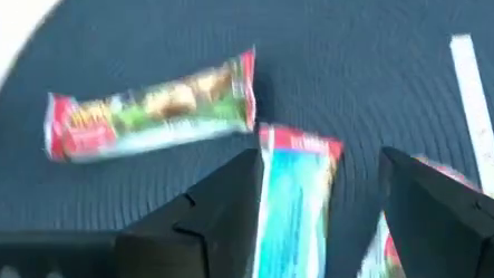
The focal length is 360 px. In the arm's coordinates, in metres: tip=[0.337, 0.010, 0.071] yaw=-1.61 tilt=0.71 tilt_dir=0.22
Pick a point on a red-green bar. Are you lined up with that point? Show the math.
Red-green bar: at (153, 111)
Spot straight below the gripper: (342, 189)
Error right in the picture ≈ -0.096 m
Error up in the picture ≈ 0.040 m
Picture right, in the arm's axes = (cos(yaw), sin(yaw)) = (cos(-1.61), sin(-1.61)) = (-0.039, -0.999)
Picture up, in the arm's axes = (-sin(yaw), cos(yaw)) = (0.999, -0.039)
Move = error right × picture right + error up × picture up = -0.096 × (-0.039, -0.999) + 0.040 × (0.999, -0.039) = (0.044, 0.094) m
New position = tip + move = (0.337, 0.010) + (0.044, 0.094) = (0.381, 0.104) m
Length of the move = √(0.044² + 0.094²) = 0.104 m
Lined up (within 0.02 m)? 0.104 ≥ 0.02, so no
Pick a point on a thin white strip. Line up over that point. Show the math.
Thin white strip: at (475, 111)
Spot straight below the gripper: (342, 189)
Error right in the picture ≈ 0.068 m
Error up in the picture ≈ 0.036 m
Picture right, in the arm's axes = (cos(yaw), sin(yaw)) = (cos(-1.61), sin(-1.61)) = (-0.039, -0.999)
Picture up, in the arm's axes = (-sin(yaw), cos(yaw)) = (0.999, -0.039)
Move = error right × picture right + error up × picture up = 0.068 × (-0.039, -0.999) + 0.036 × (0.999, -0.039) = (0.033, -0.069) m
New position = tip + move = (0.337, 0.010) + (0.033, -0.069) = (0.370, -0.059) m
Length of the move = √(0.033² + (-0.069)²) = 0.076 m
Lined up already (within 0.02 m)? 0.076 ≥ 0.02, so no
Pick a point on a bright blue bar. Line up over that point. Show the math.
Bright blue bar: at (288, 205)
Spot straight below the gripper: (342, 189)
Error right in the picture ≈ -0.024 m
Error up in the picture ≈ -0.009 m
Picture right, in the arm's axes = (cos(yaw), sin(yaw)) = (cos(-1.61), sin(-1.61)) = (-0.039, -0.999)
Picture up, in the arm's axes = (-sin(yaw), cos(yaw)) = (0.999, -0.039)
Move = error right × picture right + error up × picture up = -0.024 × (-0.039, -0.999) + (-0.009) × (0.999, -0.039) = (-0.008, 0.024) m
New position = tip + move = (0.337, 0.010) + (-0.008, 0.024) = (0.329, 0.034) m
Length of the move = √((-0.008)² + 0.024²) = 0.025 m
Lined up already (within 0.02 m)? 0.025 ≥ 0.02, so no
